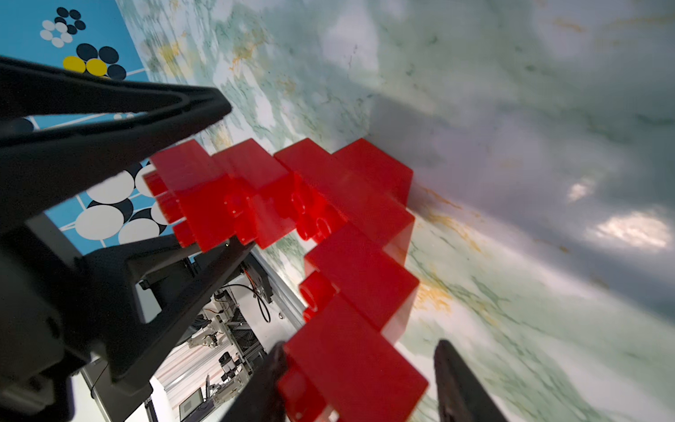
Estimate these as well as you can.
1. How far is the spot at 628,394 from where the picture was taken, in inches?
Approximately 3.7 inches.
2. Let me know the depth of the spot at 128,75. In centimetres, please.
Around 55.6 centimetres.
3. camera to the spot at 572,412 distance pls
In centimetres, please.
Around 11.3 centimetres.
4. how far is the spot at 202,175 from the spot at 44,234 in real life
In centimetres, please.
That's roughly 7.9 centimetres.
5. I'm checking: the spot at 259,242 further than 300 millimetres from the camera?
No.
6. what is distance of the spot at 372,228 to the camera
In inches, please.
Around 3.8 inches.
